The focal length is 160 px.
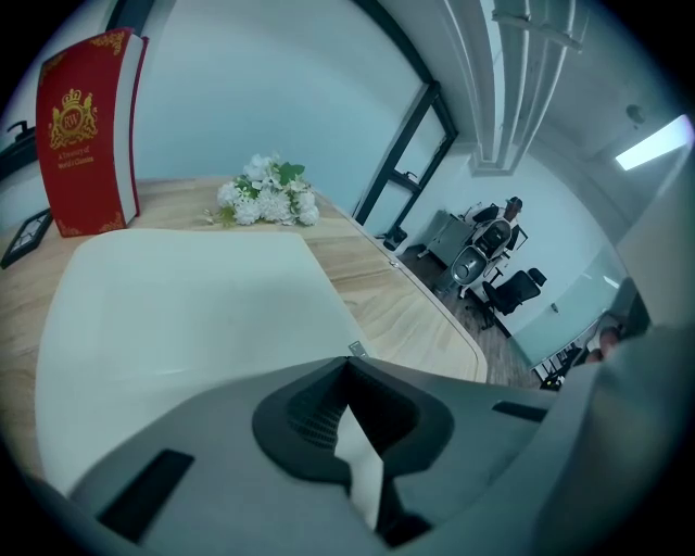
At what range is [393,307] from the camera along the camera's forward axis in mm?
262

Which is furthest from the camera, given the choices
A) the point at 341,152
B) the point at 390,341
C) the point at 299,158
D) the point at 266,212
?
the point at 341,152

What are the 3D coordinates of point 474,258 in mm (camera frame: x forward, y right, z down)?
(1531, 1399, -214)

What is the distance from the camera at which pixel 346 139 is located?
88.0 cm

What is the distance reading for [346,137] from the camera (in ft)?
2.85

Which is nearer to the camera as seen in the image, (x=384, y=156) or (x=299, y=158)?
(x=299, y=158)

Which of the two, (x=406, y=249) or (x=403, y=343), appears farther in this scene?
(x=406, y=249)

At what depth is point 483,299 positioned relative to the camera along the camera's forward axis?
2.22m

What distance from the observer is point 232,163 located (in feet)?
1.98

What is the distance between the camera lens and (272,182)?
24.0cm

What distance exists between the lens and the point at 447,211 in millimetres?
2242

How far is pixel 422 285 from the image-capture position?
364mm

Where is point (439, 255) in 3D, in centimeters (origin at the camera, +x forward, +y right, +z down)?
(258.3, 159.2, -39.0)

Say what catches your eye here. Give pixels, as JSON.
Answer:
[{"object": "red book", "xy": [87, 130]}]

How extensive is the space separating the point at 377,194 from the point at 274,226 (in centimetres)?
137.1

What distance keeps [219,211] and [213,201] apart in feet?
0.17

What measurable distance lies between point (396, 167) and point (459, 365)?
1.72 meters

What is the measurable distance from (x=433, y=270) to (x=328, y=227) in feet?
8.35
